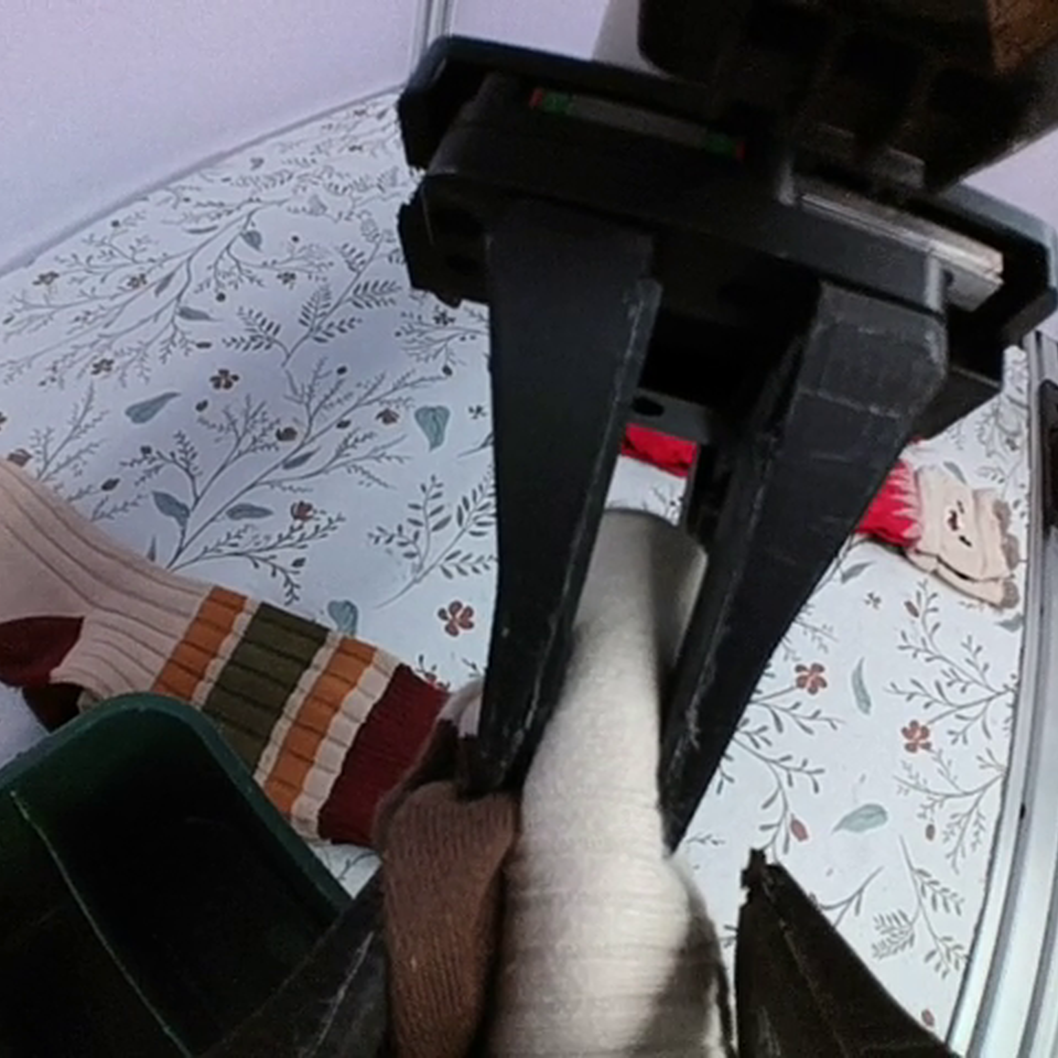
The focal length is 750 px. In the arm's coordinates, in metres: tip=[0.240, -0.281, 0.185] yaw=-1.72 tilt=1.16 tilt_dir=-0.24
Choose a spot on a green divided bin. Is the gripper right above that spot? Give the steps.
Green divided bin: pixel (20, 893)
Where the gripper would land: (581, 899)
Error right in the image ~ -0.162 m
Error up in the image ~ 0.002 m
Image right, in the arm's axes = (cos(yaw), sin(yaw)) = (cos(-1.72), sin(-1.72)) = (-0.149, -0.989)
Image up, in the arm's axes = (-sin(yaw), cos(yaw)) = (0.989, -0.149)
Move = error right * image right + error up * image up = -0.162 * (-0.149, -0.989) + 0.002 * (0.989, -0.149) = (0.026, 0.160) m
Goal = tip + move = (0.240, -0.281) + (0.026, 0.160) = (0.266, -0.121) m
Length of the move = sqrt(0.026**2 + 0.160**2) = 0.162 m
Lined up (within 0.02 m)? 0.162 >= 0.02, so no
